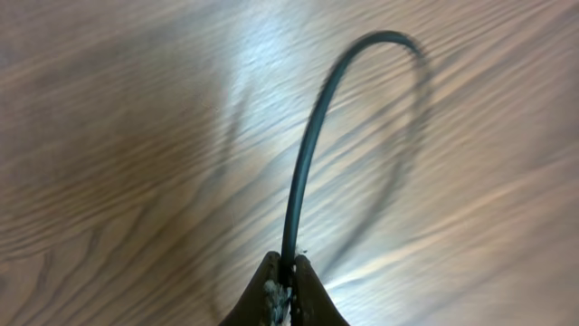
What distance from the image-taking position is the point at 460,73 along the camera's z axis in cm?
21.5

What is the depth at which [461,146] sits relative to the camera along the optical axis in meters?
0.228

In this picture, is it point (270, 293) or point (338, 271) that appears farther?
point (338, 271)

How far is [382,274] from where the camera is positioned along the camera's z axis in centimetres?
23.6

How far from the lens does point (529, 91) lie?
0.759 ft

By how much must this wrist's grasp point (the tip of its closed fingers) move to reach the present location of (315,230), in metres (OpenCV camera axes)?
(0.019, 0.015, 0.119)

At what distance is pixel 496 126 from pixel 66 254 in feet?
1.044

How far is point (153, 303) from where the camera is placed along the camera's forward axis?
0.650 feet

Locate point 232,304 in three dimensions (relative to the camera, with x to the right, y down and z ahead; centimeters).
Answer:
(-4.2, 10.2, 21.2)

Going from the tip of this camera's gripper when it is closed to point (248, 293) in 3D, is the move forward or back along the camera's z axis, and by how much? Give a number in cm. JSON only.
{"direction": "back", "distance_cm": 2.9}

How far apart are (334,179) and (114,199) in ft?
0.469

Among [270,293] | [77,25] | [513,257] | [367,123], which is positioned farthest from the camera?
[513,257]

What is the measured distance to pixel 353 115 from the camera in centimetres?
20.3

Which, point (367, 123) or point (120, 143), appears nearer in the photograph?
point (120, 143)

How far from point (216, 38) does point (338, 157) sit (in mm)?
109

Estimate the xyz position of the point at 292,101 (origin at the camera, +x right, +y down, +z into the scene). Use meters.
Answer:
(0.002, -0.040, 0.192)

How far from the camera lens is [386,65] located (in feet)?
0.659

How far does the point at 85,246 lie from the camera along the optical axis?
18.1 cm

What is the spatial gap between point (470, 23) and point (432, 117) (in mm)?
70

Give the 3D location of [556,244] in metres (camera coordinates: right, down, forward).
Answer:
(0.251, 0.076, 0.274)

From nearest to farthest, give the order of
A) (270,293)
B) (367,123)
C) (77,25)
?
(270,293)
(77,25)
(367,123)

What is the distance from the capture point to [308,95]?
0.193 m

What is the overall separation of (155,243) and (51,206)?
2.46 inches

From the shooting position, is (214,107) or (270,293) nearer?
(270,293)

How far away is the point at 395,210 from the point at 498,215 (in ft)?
0.332

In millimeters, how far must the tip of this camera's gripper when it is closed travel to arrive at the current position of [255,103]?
118

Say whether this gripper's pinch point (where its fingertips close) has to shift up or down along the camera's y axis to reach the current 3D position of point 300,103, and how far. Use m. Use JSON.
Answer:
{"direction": "up", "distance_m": 0.073}
